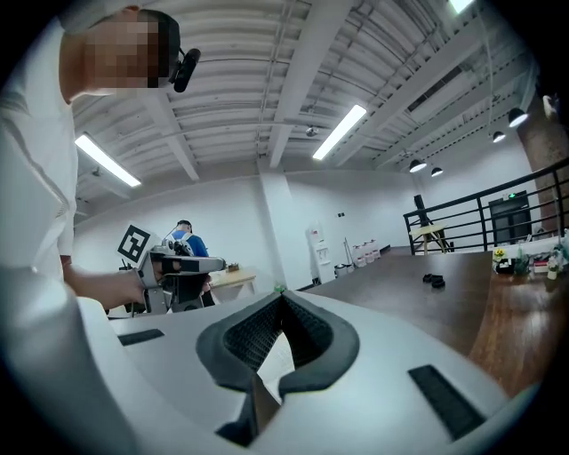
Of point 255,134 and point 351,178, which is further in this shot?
point 351,178

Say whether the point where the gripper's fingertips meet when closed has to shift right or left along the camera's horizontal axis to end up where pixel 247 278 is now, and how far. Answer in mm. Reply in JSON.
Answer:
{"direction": "left", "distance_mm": 425}

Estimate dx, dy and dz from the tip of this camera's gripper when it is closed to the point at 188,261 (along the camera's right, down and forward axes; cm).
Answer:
(-15.2, 1.0, 8.9)

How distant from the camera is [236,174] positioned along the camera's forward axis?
2721mm

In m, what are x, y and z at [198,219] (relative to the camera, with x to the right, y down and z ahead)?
(-1.694, -0.113, 2.445)

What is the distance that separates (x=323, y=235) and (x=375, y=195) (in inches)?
102.71

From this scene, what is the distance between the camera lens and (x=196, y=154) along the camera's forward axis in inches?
84.49

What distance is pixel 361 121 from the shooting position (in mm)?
2162

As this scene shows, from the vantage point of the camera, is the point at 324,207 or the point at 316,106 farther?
the point at 324,207

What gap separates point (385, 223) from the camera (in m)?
3.658

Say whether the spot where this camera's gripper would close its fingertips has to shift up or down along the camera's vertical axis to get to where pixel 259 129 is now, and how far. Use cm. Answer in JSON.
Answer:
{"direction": "up", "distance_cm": 170.4}

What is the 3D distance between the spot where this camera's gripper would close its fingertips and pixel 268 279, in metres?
2.750

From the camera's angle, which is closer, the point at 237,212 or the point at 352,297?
the point at 352,297

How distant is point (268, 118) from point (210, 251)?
263.1 centimetres

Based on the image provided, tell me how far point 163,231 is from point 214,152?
1923 mm

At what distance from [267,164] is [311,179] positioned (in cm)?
115.7

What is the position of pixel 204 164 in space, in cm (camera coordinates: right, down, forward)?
(-171.2, -130.1, 253.3)

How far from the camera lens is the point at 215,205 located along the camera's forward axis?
2.566 metres

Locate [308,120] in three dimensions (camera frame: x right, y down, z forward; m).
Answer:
(0.452, -1.885, 2.049)

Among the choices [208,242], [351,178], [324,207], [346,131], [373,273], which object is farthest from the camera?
[351,178]

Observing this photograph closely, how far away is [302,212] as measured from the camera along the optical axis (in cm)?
302.3

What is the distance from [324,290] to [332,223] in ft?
8.717

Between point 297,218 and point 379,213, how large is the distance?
2.749 m

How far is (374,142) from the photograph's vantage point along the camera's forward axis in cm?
297.0

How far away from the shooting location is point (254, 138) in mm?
2245

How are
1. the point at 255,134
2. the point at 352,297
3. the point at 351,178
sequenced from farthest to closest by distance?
the point at 351,178, the point at 255,134, the point at 352,297

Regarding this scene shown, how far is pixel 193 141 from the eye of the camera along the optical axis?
1.838 m
